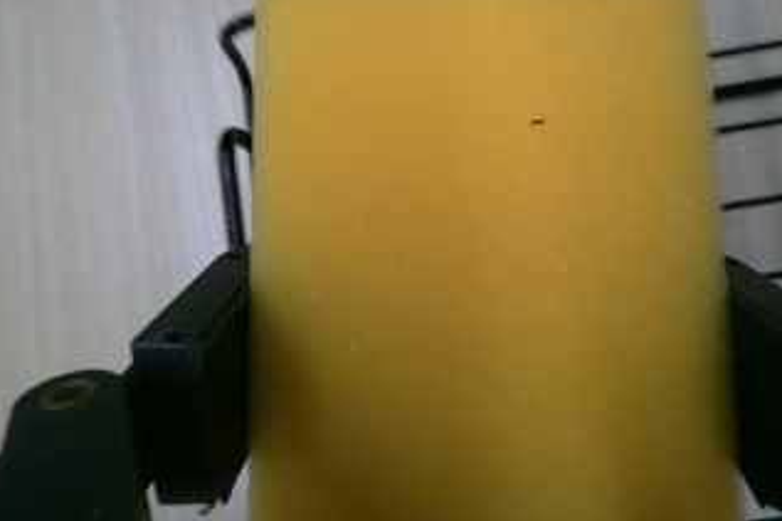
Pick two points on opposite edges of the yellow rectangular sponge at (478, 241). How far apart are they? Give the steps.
Actual size ≈ 6.1 cm
Edge pixels: (252, 241), (719, 241)
Size in the image = 719 − 252 = 467 px
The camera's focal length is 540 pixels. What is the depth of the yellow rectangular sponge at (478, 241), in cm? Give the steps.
Distance from the camera = focal length × actual size ÷ size in the image = 540 × 6.1 ÷ 467 = 7.1 cm
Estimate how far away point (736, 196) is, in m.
0.157
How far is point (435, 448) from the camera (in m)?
0.069
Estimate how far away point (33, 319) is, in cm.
17.4
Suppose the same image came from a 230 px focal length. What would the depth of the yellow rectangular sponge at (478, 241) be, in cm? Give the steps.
Distance from the camera = focal length × actual size ÷ size in the image = 230 × 6.1 ÷ 467 = 3.0 cm
